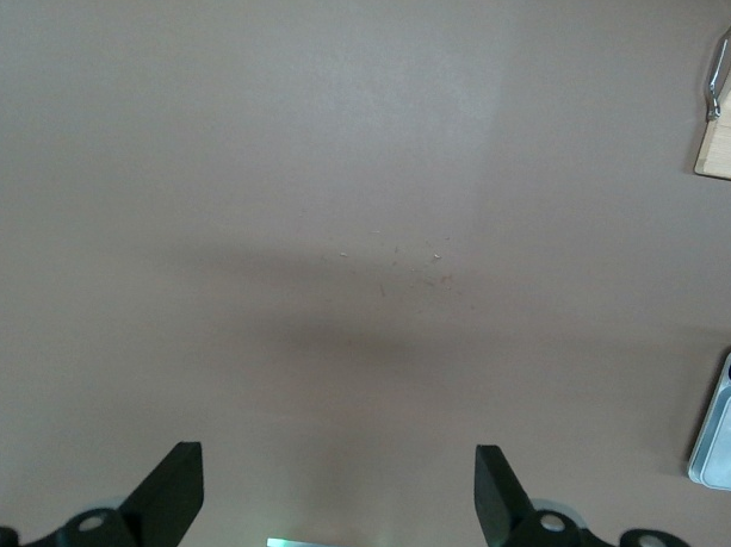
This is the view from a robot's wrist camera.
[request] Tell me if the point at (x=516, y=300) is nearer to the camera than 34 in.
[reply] yes
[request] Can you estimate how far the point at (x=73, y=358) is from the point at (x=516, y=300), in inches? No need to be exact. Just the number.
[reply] 23
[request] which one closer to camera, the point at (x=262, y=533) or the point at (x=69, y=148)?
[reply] point at (x=69, y=148)
